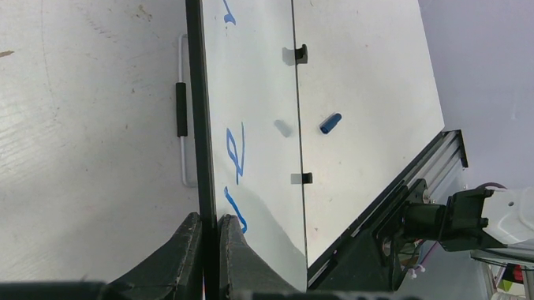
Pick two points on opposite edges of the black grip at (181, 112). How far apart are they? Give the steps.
Real size ≈ 5.3 cm
Opposite edges: (180, 82), (182, 136)
Size in the image = √((182 - 180)² + (136 - 82)²) = 54 px
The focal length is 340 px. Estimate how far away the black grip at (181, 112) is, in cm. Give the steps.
Depth = focal length · real size / size in the image = 340 · 5.3 / 54 = 33.4 cm
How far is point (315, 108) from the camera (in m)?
0.462
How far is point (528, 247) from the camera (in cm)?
75.8
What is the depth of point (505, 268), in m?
0.935
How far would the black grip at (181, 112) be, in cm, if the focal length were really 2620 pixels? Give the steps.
Depth = focal length · real size / size in the image = 2620 · 5.3 / 54 = 257.1 cm
